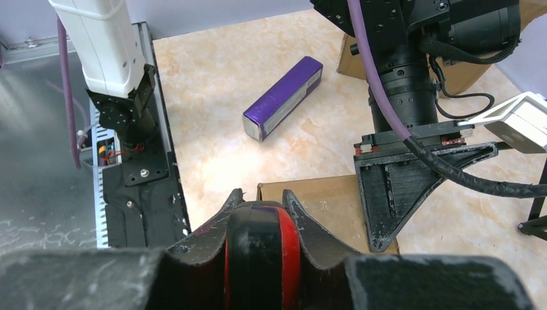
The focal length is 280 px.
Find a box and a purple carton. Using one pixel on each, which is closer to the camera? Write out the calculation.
Box: pixel (327, 195), depth ≈ 26.1 cm
Purple carton: pixel (274, 106), depth ≈ 47.4 cm
Compare the depths: 26.1 < 47.4
Closer to the camera: box
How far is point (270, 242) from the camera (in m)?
0.074
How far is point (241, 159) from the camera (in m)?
0.481
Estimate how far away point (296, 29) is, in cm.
64.7
